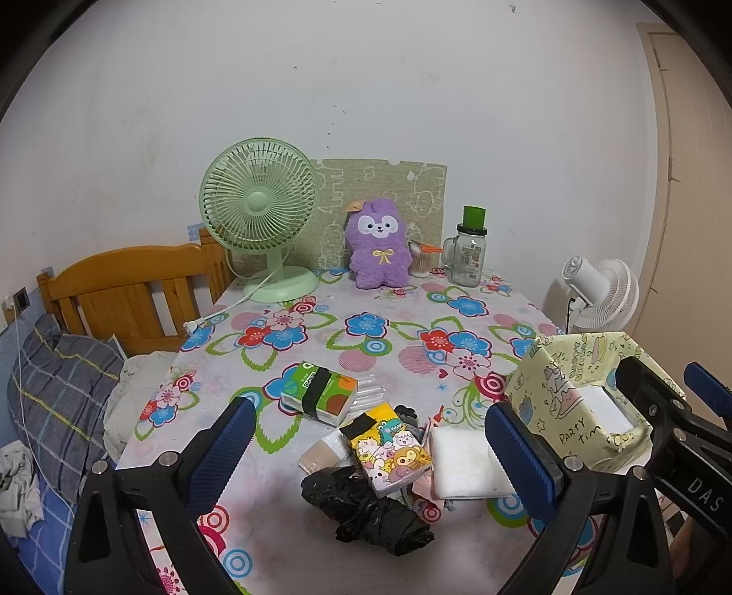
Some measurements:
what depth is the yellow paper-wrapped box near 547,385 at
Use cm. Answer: 23.1 cm
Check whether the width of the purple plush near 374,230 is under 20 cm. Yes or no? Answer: yes
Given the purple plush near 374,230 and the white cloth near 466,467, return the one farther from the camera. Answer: the purple plush
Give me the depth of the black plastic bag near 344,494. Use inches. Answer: 7.5 in
